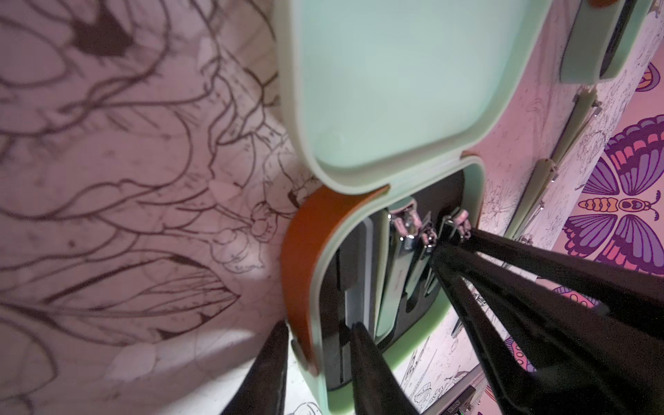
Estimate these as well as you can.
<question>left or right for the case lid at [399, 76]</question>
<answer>right</answer>
